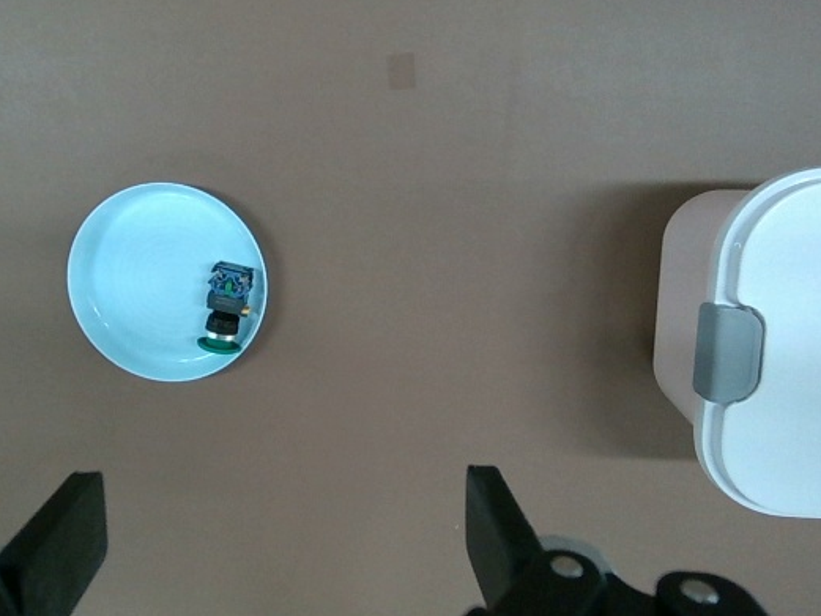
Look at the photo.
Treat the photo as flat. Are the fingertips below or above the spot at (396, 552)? Above
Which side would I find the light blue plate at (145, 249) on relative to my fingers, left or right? Left
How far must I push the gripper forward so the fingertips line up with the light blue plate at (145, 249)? 16.0 inches
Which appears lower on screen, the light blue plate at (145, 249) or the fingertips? The fingertips
